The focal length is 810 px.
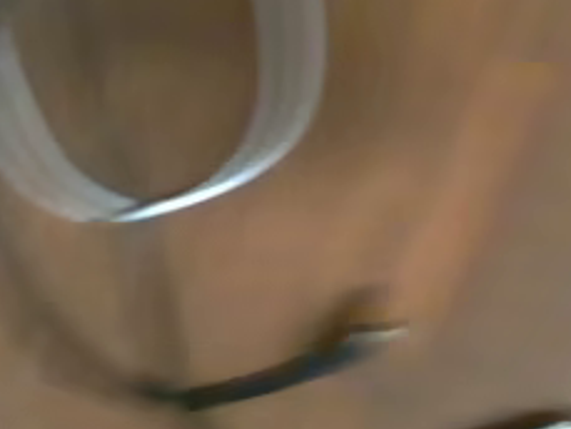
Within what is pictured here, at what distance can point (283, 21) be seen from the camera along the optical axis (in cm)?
25.4

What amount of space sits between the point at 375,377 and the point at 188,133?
0.097 metres

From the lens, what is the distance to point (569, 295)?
22.4cm

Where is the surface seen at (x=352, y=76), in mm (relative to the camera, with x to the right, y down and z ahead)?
(21, -42, 246)

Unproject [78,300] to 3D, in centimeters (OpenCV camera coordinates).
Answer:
(-6.9, 2.9, 27.4)

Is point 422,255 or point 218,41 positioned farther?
point 218,41

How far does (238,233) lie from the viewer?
0.840 ft

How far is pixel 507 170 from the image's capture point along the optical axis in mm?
231

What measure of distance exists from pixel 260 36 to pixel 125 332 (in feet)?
0.347

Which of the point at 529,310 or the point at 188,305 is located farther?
the point at 188,305

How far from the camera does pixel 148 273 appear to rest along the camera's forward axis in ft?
0.870

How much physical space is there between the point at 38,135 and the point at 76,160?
0.018 m

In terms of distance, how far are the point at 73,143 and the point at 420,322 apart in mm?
131

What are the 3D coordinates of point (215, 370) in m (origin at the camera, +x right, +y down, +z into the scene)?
(-0.022, 0.049, 0.257)

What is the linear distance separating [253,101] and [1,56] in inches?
3.85

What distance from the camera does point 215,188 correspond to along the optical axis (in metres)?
0.259

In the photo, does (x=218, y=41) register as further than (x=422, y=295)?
Yes

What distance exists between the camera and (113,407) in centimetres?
26.8

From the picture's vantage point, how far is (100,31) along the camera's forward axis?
275 mm

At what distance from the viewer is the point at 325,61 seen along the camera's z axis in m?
0.249

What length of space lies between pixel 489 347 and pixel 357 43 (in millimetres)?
98
